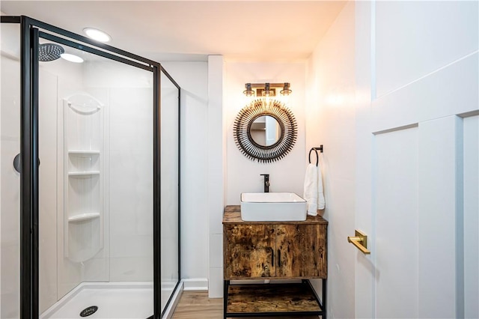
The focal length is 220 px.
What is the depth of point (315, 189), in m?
1.67
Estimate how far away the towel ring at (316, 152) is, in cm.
178.0
